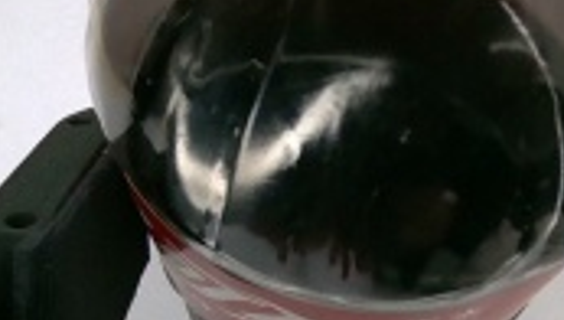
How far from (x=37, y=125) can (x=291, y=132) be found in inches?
8.38

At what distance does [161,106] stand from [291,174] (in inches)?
0.66

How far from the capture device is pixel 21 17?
11.28 inches

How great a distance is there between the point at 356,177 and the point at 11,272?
0.038 m

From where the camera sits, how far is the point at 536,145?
0.243 ft

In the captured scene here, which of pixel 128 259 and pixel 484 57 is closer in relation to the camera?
pixel 484 57

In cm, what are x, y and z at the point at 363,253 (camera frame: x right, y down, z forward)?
(0.8, 0.9, 7.2)

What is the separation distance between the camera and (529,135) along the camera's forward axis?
0.074 m

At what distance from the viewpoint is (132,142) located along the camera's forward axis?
0.080 m

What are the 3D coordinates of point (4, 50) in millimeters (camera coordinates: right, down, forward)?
(-108, -43, 278)

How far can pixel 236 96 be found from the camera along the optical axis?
0.237 ft

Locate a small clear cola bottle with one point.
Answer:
(383, 128)

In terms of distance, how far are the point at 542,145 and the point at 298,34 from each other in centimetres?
2.9

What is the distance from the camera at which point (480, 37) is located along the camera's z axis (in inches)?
2.80

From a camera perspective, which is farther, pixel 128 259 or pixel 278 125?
pixel 128 259

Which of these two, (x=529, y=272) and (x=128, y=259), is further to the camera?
(x=128, y=259)

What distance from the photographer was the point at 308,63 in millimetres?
70

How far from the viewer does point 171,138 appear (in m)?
0.076
